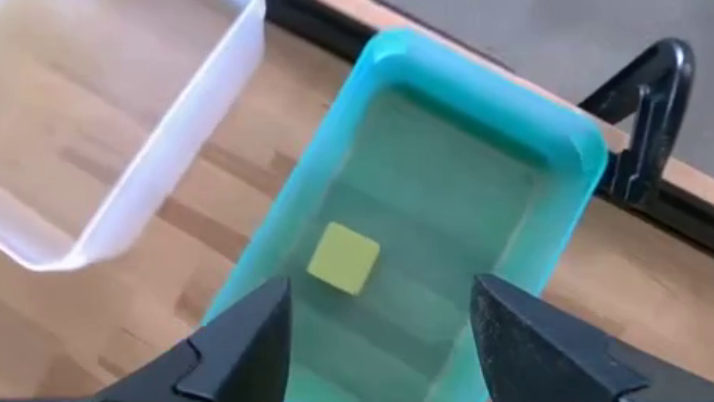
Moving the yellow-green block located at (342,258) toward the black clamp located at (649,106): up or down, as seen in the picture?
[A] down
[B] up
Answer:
[B]
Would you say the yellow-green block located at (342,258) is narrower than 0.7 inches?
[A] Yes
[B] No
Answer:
[B]
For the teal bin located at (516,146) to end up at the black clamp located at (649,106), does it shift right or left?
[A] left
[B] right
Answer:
[B]
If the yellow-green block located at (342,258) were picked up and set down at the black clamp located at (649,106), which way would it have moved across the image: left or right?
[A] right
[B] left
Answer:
[A]
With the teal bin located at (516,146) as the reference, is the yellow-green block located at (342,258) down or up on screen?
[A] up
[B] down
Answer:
[B]
